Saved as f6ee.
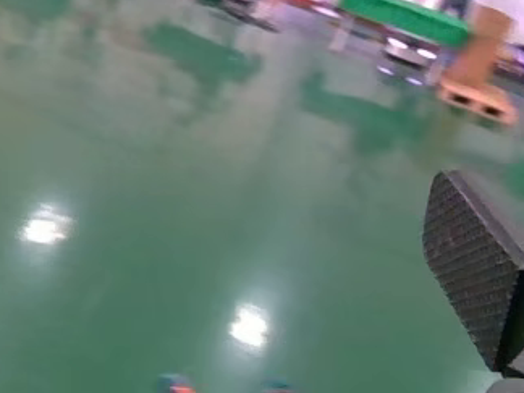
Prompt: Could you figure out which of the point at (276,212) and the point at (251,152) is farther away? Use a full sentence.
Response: Of the point at (276,212) and the point at (251,152), the one sitting further away is the point at (251,152).

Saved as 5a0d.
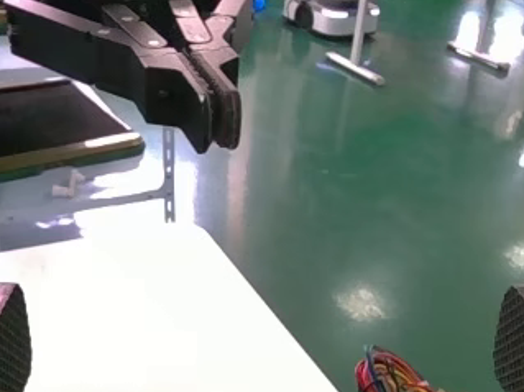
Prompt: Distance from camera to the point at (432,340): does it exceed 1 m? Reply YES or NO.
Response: YES

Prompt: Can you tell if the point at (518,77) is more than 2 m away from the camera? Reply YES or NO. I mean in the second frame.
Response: YES

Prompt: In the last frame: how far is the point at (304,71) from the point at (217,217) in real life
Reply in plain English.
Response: Straight-line distance, the point at (217,217) to the point at (304,71): 1.62 m.

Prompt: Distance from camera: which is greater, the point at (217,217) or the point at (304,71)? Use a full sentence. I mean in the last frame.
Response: Comparing the point at (217,217) with the point at (304,71), the object at greater depth is the point at (304,71).

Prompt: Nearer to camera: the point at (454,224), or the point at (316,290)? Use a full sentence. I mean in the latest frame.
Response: The point at (454,224) and the point at (316,290) differ in depth, and the closer of them is the point at (316,290).

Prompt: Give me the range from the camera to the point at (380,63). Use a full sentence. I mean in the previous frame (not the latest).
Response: Looking through the camera, the point at (380,63) is about 5.37 m away.

